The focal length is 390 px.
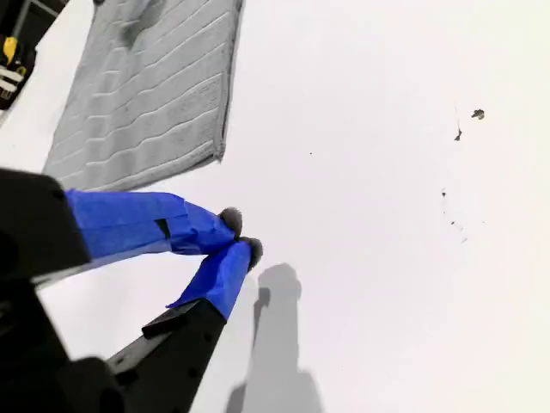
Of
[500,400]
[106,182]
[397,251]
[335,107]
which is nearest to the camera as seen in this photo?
[500,400]

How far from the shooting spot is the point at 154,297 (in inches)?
8.24

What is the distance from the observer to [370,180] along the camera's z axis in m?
0.149

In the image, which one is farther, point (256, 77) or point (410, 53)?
point (256, 77)

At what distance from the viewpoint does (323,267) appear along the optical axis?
149 mm

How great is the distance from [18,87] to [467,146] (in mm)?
794

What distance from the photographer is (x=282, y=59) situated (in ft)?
0.690

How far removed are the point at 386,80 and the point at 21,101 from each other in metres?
0.700

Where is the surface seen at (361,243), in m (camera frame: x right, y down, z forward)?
(0.031, 0.014, 0.142)

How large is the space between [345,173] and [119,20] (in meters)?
0.374

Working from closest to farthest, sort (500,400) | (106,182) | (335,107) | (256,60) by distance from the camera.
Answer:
(500,400)
(335,107)
(256,60)
(106,182)

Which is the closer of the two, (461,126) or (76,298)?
(461,126)

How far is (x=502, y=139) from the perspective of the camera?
123 mm

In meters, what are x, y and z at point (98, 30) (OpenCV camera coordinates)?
(-0.214, -0.209, 0.465)

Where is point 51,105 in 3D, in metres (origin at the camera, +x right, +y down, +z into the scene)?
(-0.295, -0.131, 0.508)

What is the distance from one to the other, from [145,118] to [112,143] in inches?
1.80

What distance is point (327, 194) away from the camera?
0.159 metres

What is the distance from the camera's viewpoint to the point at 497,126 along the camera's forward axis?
0.125 meters

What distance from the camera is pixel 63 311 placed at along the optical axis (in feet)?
0.895

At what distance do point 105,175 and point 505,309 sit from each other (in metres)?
0.285

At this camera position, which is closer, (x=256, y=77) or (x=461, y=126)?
(x=461, y=126)

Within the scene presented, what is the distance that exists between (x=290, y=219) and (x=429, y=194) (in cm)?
5.9

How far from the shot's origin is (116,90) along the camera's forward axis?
35.3cm
